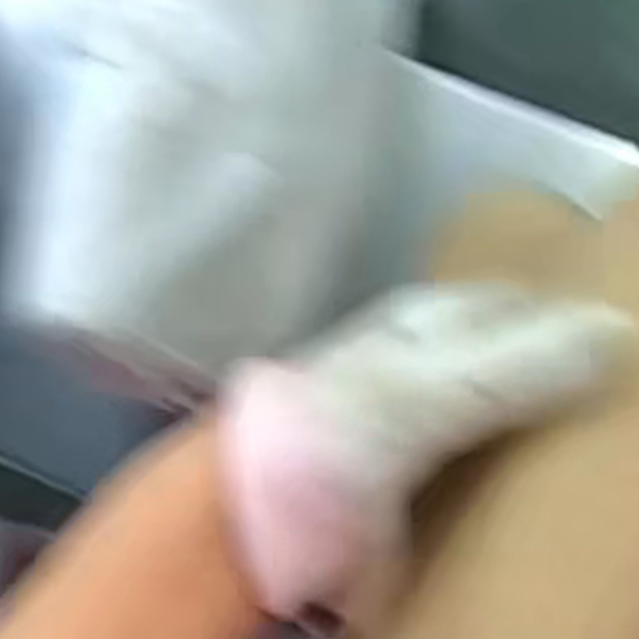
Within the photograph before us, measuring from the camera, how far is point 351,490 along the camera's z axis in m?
0.337

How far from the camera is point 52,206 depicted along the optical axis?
0.434 meters

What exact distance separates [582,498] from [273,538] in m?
0.080

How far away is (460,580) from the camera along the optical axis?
332mm

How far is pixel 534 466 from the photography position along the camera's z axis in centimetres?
32.4

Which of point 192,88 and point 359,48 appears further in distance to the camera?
point 359,48

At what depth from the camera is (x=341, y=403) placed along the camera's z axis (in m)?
0.334

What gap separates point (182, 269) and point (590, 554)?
184 mm

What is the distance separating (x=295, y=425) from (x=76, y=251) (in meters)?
0.130

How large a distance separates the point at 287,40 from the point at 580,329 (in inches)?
7.87

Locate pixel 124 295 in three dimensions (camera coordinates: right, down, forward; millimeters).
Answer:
(-63, -8, 432)

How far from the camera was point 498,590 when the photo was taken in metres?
0.324

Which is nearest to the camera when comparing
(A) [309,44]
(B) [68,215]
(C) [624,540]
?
(C) [624,540]

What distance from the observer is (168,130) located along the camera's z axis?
0.444 metres

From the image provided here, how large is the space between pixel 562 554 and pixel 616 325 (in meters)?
0.058

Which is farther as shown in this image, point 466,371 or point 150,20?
point 150,20

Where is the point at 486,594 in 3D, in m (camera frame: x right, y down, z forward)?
(0.042, 0.068, 0.326)

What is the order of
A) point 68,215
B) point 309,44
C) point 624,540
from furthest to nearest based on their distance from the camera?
1. point 309,44
2. point 68,215
3. point 624,540

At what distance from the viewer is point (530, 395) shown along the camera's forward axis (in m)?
0.323

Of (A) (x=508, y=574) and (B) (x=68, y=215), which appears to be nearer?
(A) (x=508, y=574)

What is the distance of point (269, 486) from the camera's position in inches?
13.28

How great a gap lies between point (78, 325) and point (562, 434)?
0.573 feet

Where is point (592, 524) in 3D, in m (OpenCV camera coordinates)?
(0.067, 0.051, 0.321)
